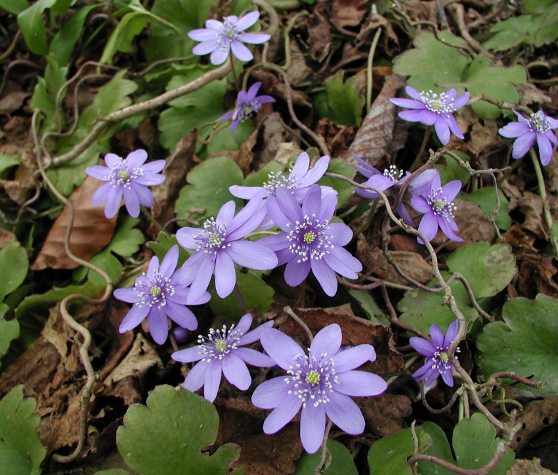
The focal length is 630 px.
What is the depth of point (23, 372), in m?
0.189
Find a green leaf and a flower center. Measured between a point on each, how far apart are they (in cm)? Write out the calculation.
Green leaf: pixel (457, 72), depth ≈ 21.3 cm
Flower center: pixel (312, 378), depth ≈ 13.9 cm
Offset in the image plane ≈ 10.1 cm
Depth offset = 21.3 - 13.9 = 7.4 cm
Distance = sqrt(offset in the image plane^2 + depth offset^2) = sqrt(10.1^2 + 7.4^2) = 12.5 cm
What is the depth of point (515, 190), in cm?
19.8
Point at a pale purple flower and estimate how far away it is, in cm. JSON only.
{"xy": [316, 385], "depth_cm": 14.0}
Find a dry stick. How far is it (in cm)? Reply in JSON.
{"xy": [68, 299], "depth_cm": 18.8}
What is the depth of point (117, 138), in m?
0.230
